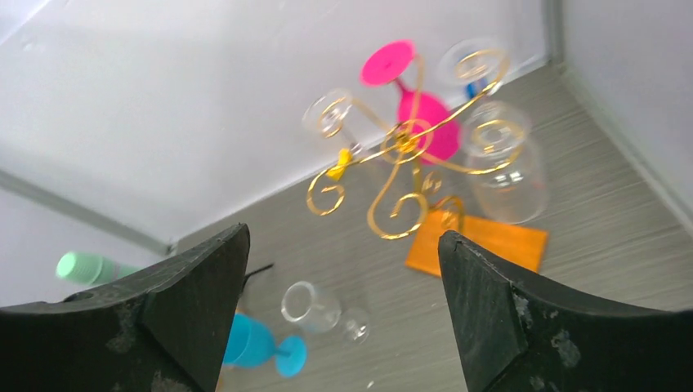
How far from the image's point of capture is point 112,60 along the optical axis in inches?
25.22

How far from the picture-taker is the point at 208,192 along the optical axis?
0.952 metres

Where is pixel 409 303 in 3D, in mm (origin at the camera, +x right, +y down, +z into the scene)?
(109, 189, 627)

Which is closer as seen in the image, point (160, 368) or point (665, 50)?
point (160, 368)

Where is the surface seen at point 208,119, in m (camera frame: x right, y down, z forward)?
(-0.306, -0.169, 0.770)

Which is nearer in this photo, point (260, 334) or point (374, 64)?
point (374, 64)

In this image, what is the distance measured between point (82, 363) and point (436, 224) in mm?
629

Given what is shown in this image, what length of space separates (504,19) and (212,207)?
2.773 ft

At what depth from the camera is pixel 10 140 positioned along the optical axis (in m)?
0.739

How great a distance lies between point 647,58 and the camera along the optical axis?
47.6cm

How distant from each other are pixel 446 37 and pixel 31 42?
0.741 meters

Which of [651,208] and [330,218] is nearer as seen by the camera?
[651,208]

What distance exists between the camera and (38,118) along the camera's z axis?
708 mm

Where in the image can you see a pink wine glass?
(425, 123)

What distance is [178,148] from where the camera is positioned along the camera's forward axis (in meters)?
0.818

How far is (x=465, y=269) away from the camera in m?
0.116

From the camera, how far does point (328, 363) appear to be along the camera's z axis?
2.120ft

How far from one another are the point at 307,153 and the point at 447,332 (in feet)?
1.724
